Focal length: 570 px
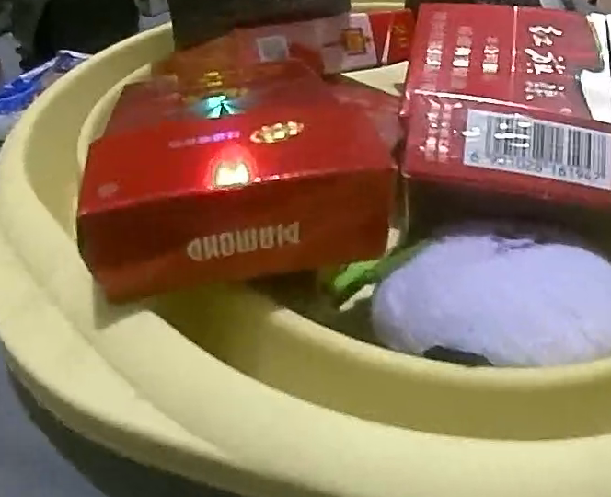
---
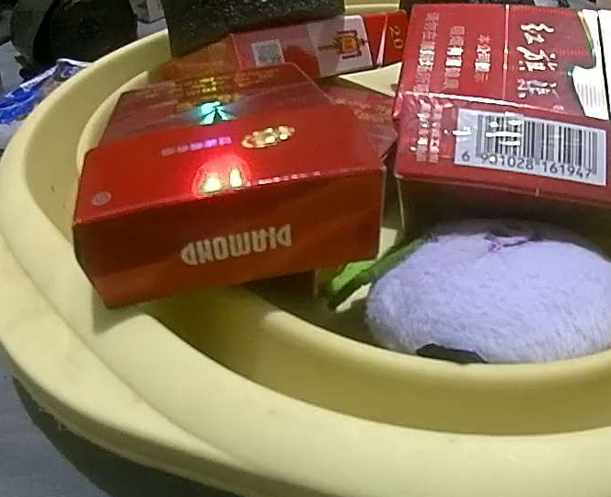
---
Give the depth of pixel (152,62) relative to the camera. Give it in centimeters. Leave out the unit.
21.3
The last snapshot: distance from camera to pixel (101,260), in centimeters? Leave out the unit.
9.1
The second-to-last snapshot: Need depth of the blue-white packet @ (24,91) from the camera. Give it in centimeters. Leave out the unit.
24.5
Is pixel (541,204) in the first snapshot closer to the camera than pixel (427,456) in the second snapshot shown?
no
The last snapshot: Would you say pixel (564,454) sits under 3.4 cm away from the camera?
no
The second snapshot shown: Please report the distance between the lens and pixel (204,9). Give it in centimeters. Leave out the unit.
17.4
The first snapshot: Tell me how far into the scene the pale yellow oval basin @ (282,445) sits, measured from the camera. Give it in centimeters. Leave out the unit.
7.3
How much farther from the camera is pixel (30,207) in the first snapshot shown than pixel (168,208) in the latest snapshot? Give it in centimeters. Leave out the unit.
2.8
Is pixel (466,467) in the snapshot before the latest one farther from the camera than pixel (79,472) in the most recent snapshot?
no
